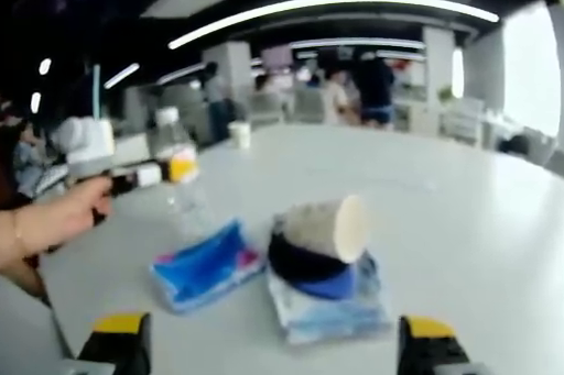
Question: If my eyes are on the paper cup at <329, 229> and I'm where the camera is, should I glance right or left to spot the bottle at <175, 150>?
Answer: Left

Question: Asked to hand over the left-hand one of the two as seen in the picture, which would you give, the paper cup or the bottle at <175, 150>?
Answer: The bottle

